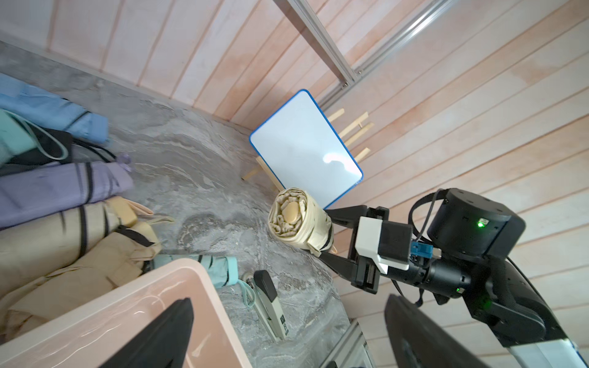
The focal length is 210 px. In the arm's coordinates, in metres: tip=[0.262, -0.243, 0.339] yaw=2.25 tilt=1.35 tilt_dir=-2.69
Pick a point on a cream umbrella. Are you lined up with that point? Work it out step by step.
Cream umbrella: at (293, 217)
Going straight down, the gripper lands: below the picture
Offset right in the picture ≈ 0.054 m
Offset up in the picture ≈ 0.103 m
Picture right, in the arm's axes = (cos(yaw), sin(yaw)) = (cos(2.25), sin(2.25)) = (-0.628, 0.778)
Picture up, in the arm's axes = (-sin(yaw), cos(yaw)) = (-0.778, -0.628)
Move = offset right * picture right + offset up * picture up = 0.054 * (-0.628, 0.778) + 0.103 * (-0.778, -0.628) = (-0.114, -0.023) m
Target = tip + move = (0.262, -0.243) + (-0.114, -0.023) = (0.148, -0.266) m
Distance to move = sqrt((-0.114)^2 + (-0.023)^2) = 0.116 m
Lined up (within 0.02 m)? 0.116 >= 0.02, so no
